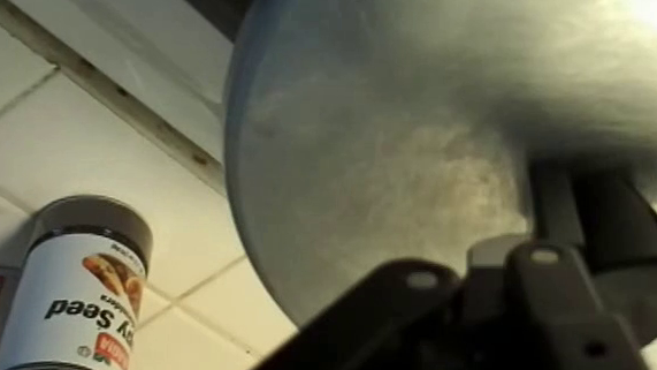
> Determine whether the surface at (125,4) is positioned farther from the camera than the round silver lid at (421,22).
yes
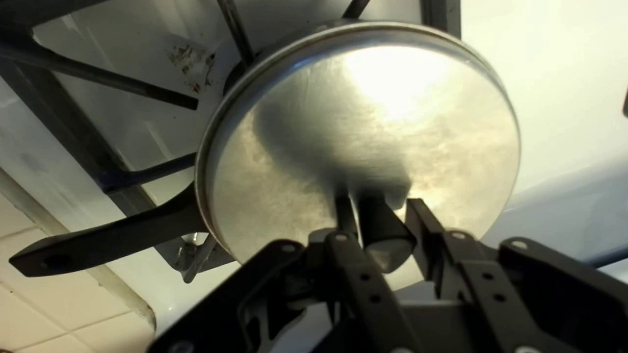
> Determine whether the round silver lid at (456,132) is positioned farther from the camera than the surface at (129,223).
no
